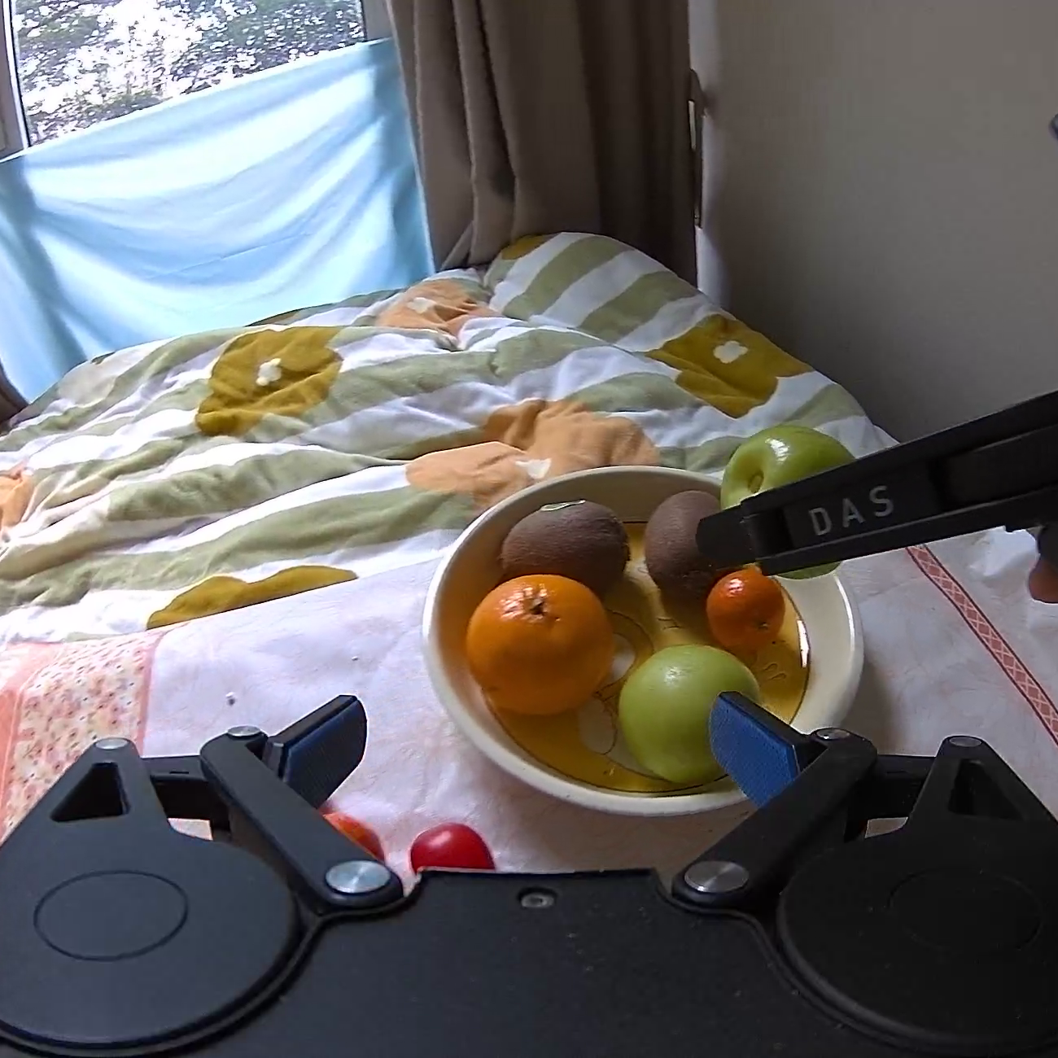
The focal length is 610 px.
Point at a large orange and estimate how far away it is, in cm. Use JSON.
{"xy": [539, 644], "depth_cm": 23.4}
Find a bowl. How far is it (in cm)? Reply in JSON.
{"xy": [467, 574], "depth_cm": 29.7}
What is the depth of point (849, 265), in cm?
85.8
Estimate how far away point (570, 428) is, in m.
0.714
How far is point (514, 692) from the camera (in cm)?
23.8
